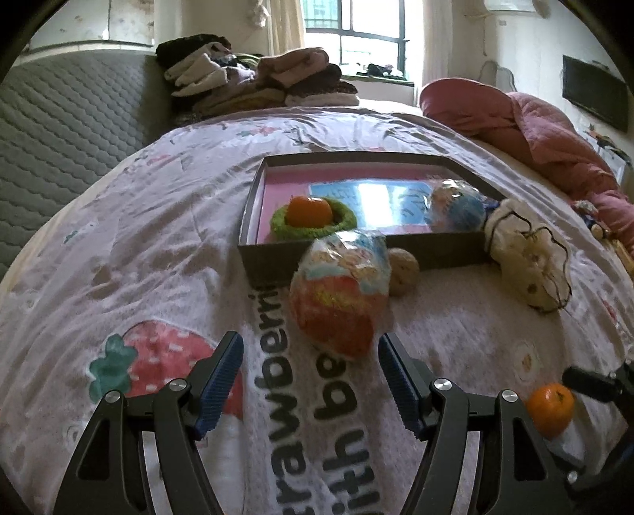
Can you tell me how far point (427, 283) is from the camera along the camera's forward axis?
16.8 centimetres

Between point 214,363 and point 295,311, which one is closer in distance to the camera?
point 214,363

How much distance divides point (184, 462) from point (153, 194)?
1.278 feet

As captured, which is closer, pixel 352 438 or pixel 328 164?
pixel 352 438

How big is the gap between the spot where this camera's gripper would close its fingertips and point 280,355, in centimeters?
2.2

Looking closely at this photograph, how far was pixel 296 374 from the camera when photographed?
0.407 feet

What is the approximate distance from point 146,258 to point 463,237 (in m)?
0.29

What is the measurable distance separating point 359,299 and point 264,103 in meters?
1.26

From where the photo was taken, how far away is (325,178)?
0.32 metres

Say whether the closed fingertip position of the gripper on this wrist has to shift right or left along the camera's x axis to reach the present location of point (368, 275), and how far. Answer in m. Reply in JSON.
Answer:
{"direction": "right", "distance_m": 0.028}

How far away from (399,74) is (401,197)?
3238 millimetres

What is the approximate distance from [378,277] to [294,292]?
44 mm

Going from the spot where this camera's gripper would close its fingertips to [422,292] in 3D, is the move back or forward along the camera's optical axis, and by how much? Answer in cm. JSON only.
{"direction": "forward", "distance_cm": 3.1}

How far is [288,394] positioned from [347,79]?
9.882 ft

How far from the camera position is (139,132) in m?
0.70

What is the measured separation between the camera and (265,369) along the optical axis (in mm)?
126

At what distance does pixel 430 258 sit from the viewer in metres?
0.17

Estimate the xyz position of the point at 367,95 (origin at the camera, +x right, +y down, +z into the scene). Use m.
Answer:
(0.627, -2.035, 2.239)

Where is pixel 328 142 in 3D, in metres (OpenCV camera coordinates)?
(0.031, -0.264, 0.452)

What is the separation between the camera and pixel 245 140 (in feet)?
1.60

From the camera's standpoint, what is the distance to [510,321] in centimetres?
13.6

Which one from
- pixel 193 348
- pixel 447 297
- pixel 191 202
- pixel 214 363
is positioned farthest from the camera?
pixel 191 202

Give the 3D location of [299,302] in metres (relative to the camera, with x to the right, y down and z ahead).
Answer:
(-0.007, 0.016, 0.124)

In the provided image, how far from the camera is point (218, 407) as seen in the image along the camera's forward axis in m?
0.08

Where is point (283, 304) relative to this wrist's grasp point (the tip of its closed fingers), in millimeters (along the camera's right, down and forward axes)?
(-20, -12, 34)

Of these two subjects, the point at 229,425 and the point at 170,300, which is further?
the point at 170,300

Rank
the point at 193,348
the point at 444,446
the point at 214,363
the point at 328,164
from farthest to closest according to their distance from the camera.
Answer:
the point at 328,164, the point at 193,348, the point at 214,363, the point at 444,446
